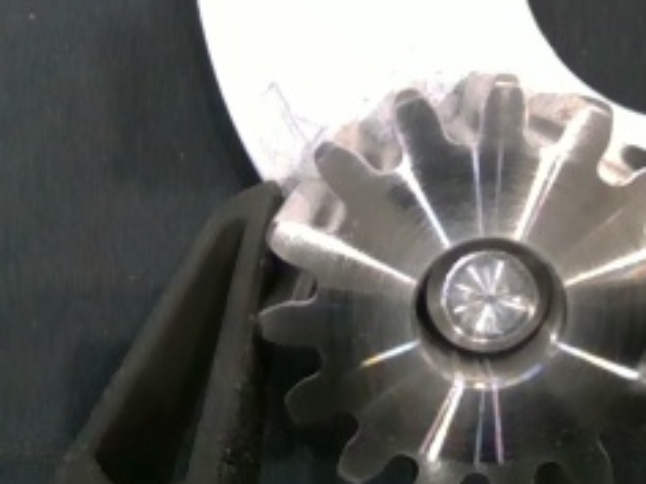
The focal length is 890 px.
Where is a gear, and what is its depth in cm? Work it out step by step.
Pixel: (488, 247)
Edges: (475, 472), (501, 79)
Apparent size = sqrt((501 - 475)**2 + (472 - 79)**2) = 394 px
True size ~ 4.3 cm
Depth = focal length * true size / apparent size = 890 * 4.3 / 394 = 9.7 cm
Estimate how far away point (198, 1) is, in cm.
11.7
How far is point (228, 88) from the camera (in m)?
0.120
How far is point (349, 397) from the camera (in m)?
0.097
